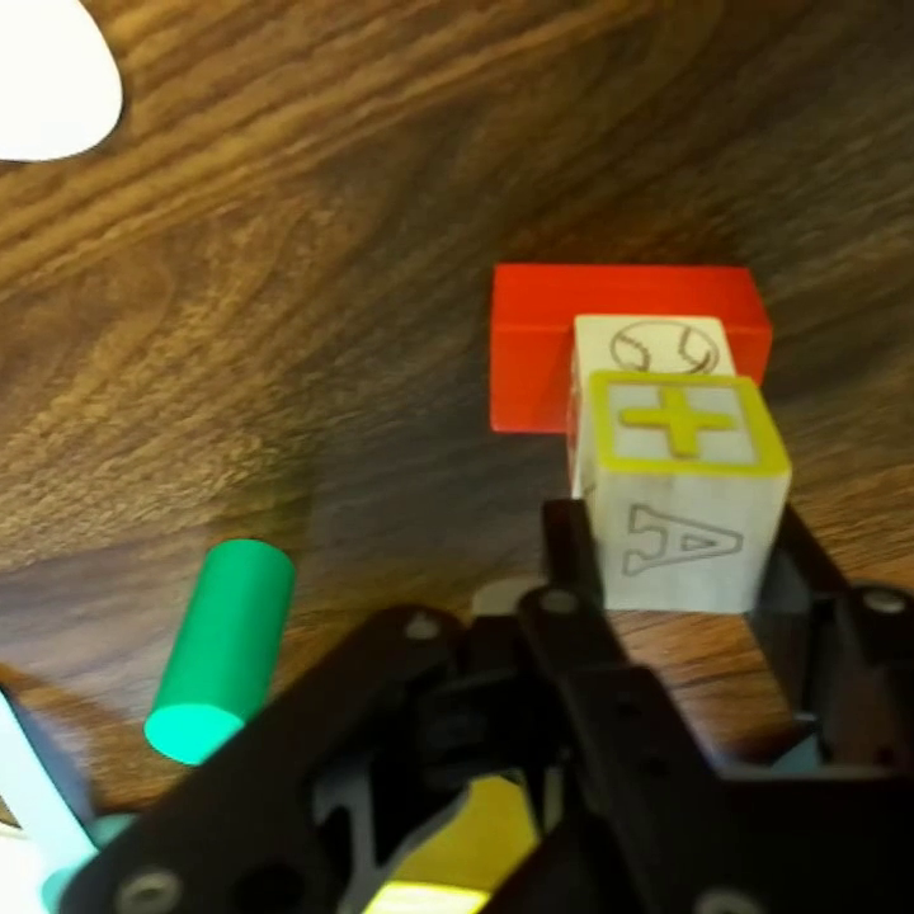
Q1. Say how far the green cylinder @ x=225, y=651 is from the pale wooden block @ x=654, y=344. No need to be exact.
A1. 14 cm

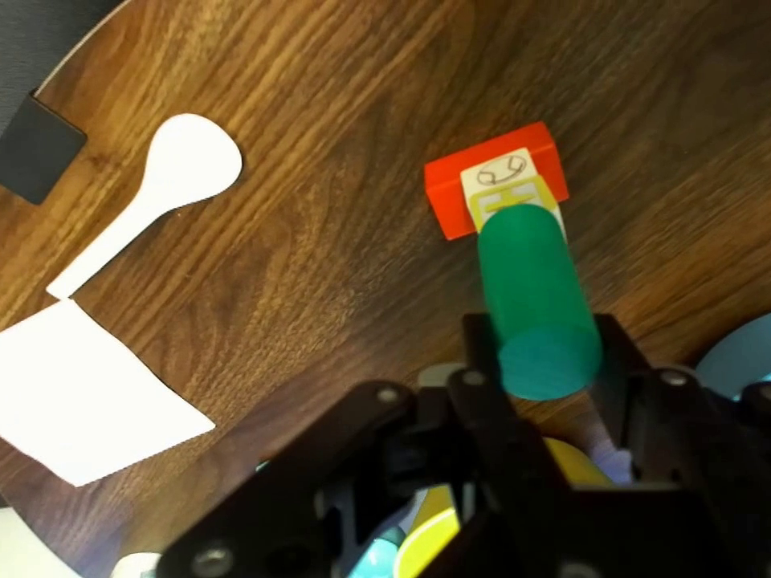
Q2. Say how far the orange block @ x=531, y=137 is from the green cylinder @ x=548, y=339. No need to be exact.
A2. 14 cm

